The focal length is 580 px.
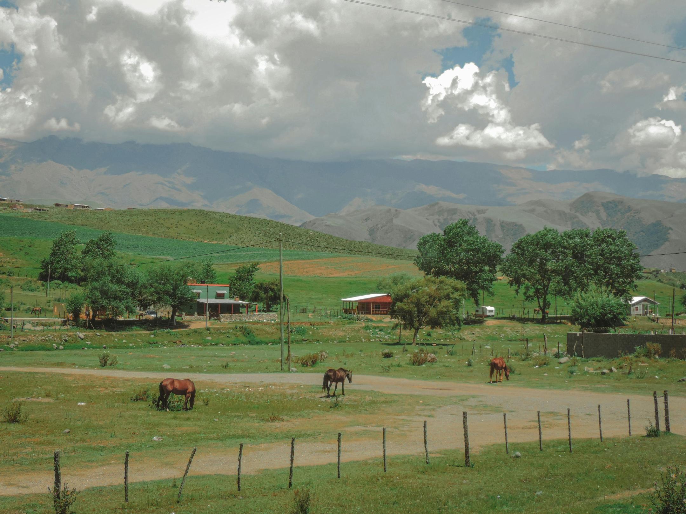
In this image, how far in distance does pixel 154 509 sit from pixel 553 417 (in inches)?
749

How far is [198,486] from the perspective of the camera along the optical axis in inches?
600

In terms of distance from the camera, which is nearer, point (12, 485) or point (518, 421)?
point (12, 485)

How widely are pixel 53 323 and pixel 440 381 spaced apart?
168 ft

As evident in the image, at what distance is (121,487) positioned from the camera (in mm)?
15070

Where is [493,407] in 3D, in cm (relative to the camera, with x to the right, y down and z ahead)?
(749, 749, 2908)

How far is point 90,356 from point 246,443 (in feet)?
130

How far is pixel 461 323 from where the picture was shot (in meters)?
73.0

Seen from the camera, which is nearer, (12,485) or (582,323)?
(12,485)

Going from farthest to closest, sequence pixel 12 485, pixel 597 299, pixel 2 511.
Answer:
pixel 597 299 → pixel 12 485 → pixel 2 511

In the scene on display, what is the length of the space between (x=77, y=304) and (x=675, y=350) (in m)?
65.0

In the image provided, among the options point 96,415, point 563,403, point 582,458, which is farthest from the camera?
point 563,403

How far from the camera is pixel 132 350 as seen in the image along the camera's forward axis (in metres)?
61.7

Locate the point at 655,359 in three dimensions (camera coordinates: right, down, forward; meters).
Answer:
(22.12, 7.27, 41.28)

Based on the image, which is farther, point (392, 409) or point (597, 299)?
point (597, 299)

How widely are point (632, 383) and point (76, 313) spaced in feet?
208

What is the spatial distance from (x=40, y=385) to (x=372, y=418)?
19834 millimetres

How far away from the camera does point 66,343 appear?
62094mm

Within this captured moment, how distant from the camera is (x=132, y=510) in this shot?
43.1 ft

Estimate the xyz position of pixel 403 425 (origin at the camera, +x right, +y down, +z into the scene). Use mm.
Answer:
(2555, 7109, 24672)

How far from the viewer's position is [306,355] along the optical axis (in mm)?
53156

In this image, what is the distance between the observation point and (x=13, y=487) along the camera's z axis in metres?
14.9

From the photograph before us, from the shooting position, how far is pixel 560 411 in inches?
1096
